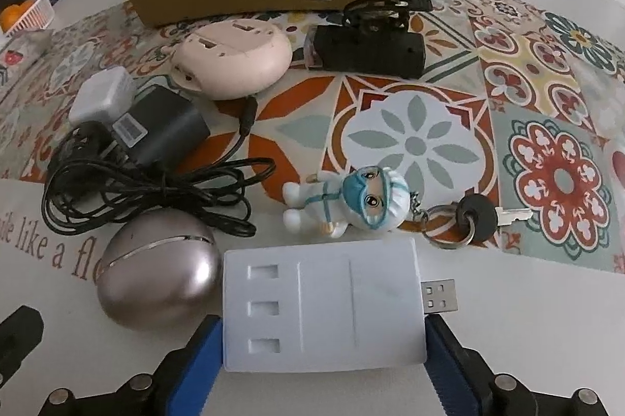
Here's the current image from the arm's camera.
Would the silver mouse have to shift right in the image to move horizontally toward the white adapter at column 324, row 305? Yes
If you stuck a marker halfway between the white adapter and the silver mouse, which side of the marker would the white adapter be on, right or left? Right
